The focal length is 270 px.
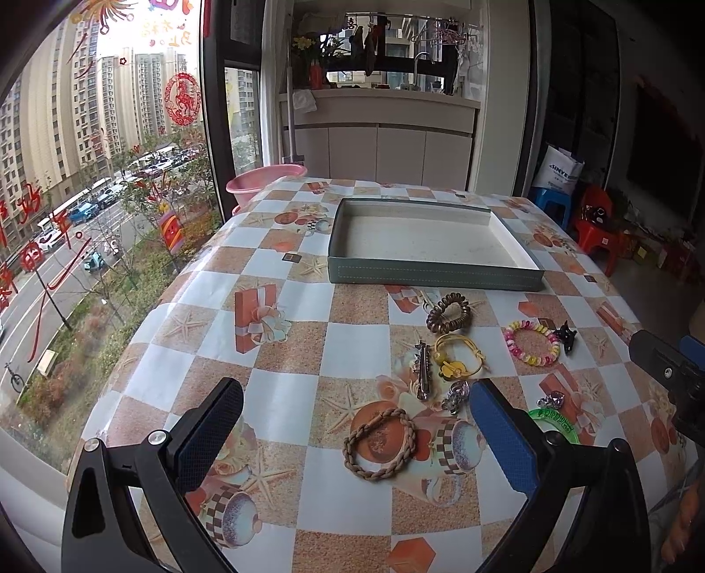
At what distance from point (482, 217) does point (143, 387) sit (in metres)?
0.578

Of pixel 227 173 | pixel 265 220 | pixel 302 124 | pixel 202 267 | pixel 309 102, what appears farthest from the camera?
pixel 302 124

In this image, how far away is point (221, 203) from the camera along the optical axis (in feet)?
3.975

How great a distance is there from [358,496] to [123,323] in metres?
0.972

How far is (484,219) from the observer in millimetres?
468

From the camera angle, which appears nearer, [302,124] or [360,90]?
[360,90]

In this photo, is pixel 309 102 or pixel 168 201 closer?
pixel 168 201

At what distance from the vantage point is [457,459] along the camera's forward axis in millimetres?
170

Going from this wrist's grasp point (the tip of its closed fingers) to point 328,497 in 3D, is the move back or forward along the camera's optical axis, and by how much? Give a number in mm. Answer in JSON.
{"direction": "forward", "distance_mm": 21}

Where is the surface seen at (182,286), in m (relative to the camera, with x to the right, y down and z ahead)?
(-0.229, -0.020, 0.307)

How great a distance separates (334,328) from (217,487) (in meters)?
0.187

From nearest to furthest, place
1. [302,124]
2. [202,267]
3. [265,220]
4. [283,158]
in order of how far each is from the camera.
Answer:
[202,267], [265,220], [302,124], [283,158]

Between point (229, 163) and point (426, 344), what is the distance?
131.1cm

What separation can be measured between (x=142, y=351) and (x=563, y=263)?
2.089 ft

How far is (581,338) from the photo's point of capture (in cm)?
25.5

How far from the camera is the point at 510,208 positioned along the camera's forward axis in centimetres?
55.7

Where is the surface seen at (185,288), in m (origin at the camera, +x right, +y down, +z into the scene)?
(-0.220, -0.017, 0.303)

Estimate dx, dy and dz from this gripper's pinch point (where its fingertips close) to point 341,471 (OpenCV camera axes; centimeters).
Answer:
(-1.0, 8.7, 3.6)

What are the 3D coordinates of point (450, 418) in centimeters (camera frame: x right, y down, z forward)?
(7.8, 9.5, 19.7)

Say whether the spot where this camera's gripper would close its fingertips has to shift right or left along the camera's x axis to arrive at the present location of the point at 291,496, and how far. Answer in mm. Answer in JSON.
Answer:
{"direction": "left", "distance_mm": 45}

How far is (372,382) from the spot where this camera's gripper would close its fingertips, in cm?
10.3

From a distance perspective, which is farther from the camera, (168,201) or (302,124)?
(302,124)

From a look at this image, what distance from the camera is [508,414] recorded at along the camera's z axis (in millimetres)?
76

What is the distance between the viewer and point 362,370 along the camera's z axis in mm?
235

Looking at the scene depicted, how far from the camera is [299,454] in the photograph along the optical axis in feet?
0.576

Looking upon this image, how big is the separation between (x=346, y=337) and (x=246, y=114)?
162.4 cm

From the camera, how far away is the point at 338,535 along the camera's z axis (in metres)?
0.129
